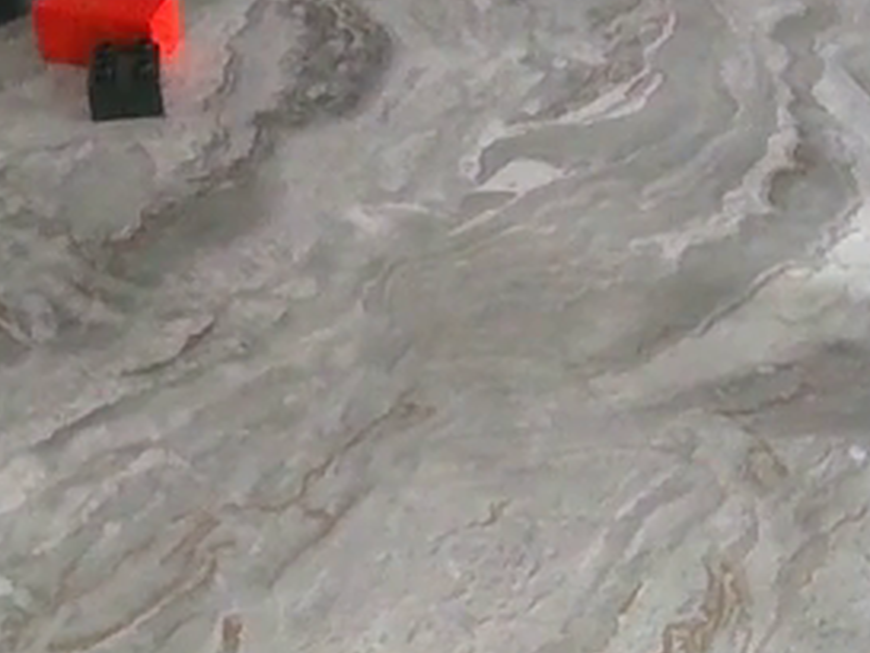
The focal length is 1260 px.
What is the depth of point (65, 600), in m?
0.360
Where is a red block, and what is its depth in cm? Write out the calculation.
Location: (81, 11)
Edge pixels: (33, 20), (180, 20)
Apparent size = 180 - 33 = 147 px
Physical size ≈ 6.7 cm
Depth = focal length × physical size / apparent size = 1260 × 6.7 / 147 = 57.4 cm
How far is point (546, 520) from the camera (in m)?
0.378
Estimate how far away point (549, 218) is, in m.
0.490
